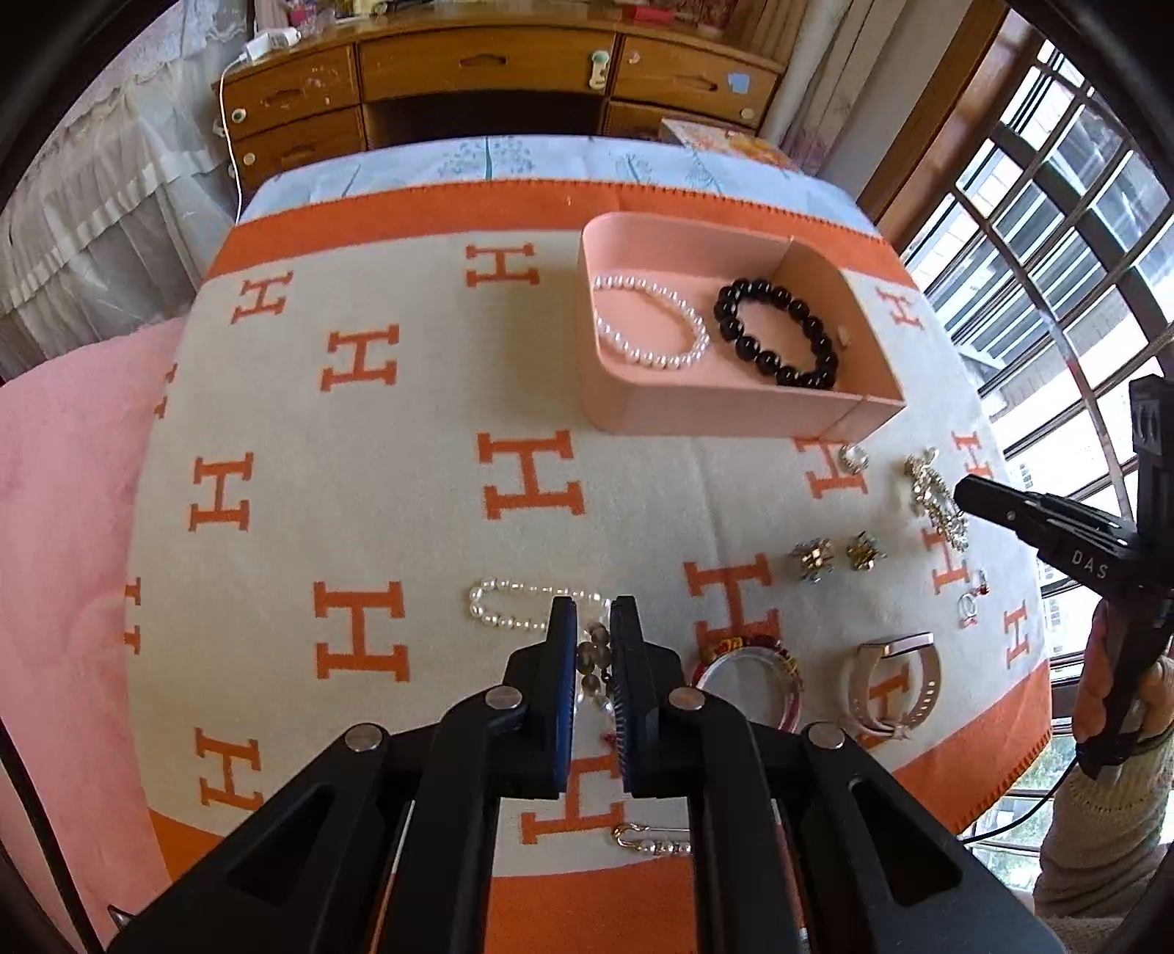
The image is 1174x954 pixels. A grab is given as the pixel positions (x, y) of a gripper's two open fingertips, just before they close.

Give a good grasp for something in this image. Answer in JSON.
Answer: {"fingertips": [[885, 756], [898, 616]]}

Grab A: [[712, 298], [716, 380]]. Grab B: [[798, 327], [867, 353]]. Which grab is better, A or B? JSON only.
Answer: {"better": "B", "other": "too_narrow"}

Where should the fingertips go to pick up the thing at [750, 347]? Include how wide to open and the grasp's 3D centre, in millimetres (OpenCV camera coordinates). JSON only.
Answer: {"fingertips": [[661, 335], [762, 338]], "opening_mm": 70, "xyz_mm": [80, -99, 257]}

